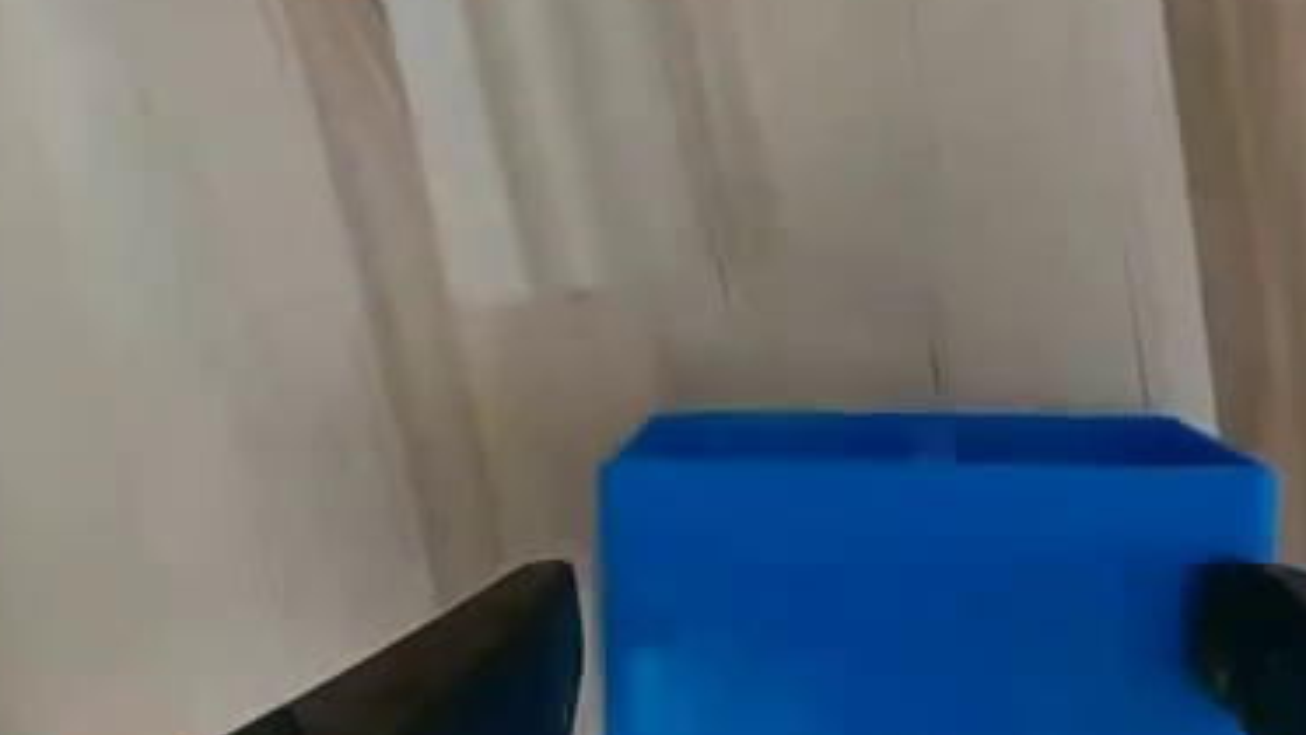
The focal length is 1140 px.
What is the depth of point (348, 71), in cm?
13.1
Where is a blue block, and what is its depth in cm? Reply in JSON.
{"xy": [933, 670], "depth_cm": 10.8}
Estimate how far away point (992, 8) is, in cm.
12.6
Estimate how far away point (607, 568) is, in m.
0.108
